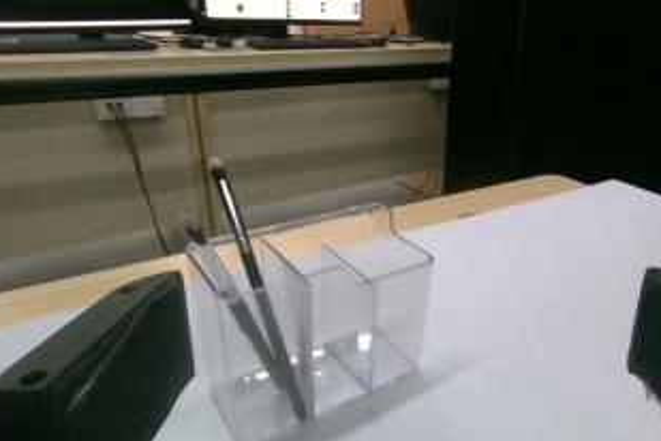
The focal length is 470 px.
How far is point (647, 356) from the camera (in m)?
0.088
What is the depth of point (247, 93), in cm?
144.1
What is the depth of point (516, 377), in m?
0.311
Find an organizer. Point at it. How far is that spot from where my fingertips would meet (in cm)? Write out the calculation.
Where the fingertips would meet: at (404, 287), depth ≈ 11.4 cm
Organizer: at (345, 272), depth ≈ 23.5 cm
Forward = object depth - fingertip depth = 23.5 - 11.4 = 12.1 cm
Right of the fingertips ≈ -1.9 cm
Down from the fingertips ≈ 0.0 cm
Straight-line distance = sqrt(forward^2 + right^2 + down^2) = sqrt(12.1^2 + (-1.9)^2 + 0.0^2) = 12.2 cm
